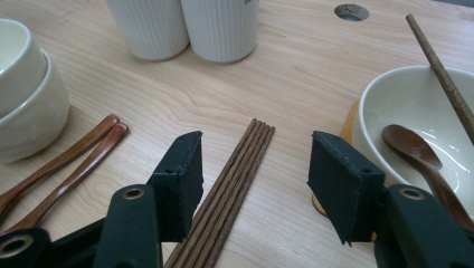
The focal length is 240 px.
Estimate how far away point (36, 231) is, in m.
0.057
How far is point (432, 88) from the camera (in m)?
0.192
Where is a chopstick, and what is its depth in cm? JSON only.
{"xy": [195, 254], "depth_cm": 17.6}
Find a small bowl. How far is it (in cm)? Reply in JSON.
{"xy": [24, 65], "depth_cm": 18.3}
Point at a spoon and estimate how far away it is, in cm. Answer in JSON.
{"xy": [407, 144], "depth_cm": 19.2}
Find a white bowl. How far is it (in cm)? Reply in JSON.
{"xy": [404, 99], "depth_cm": 20.1}
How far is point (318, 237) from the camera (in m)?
0.182
